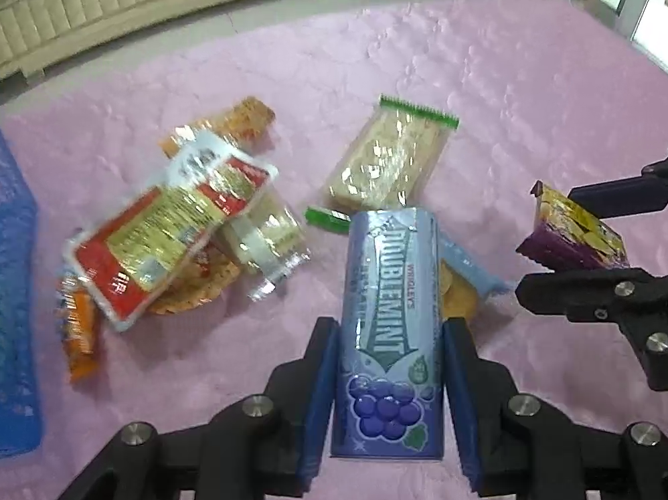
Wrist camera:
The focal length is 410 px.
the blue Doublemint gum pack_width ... 2.8 cm.
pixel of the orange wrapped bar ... [80, 327]
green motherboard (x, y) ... No green motherboard in this image.
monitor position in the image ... No monitor in this image.
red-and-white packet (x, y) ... [167, 234]
